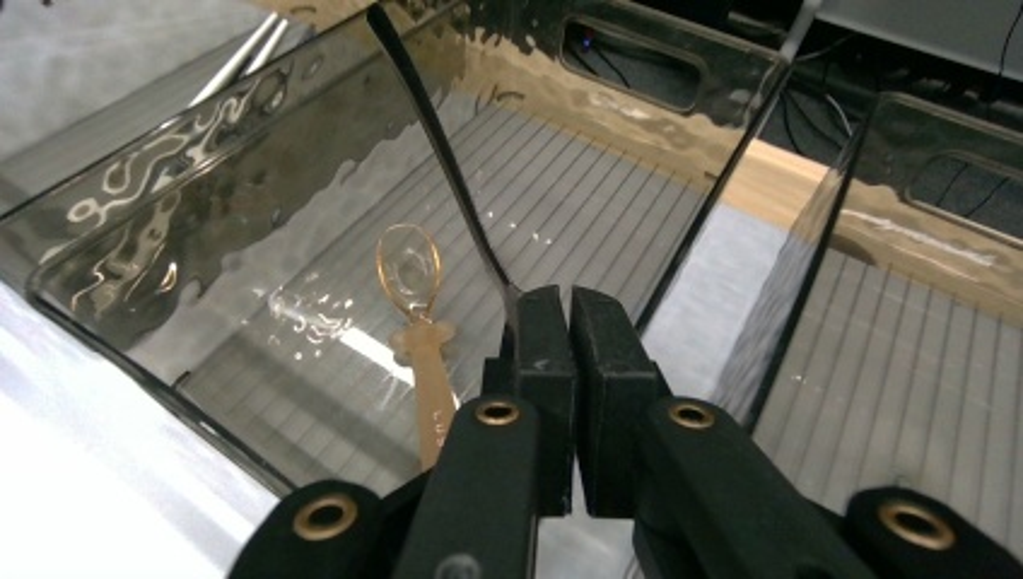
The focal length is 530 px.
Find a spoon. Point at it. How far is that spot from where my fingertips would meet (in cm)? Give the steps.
Where the fingertips would meet: pixel (552, 320), depth ≈ 11.2 cm
Spoon: pixel (406, 249), depth ≈ 25.6 cm
Ahead = object depth − fingertip depth = 25.6 − 11.2 = 14.4 cm
Right of the fingertips ≈ -6.0 cm
Down from the fingertips ≈ -2.6 cm
Distance = √(ahead² + right² + down²) = √(14.4² + (-6.0)² + (-2.6)²) = 15.8 cm
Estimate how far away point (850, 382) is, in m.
0.226
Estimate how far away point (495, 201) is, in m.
0.278
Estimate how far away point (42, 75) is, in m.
0.275
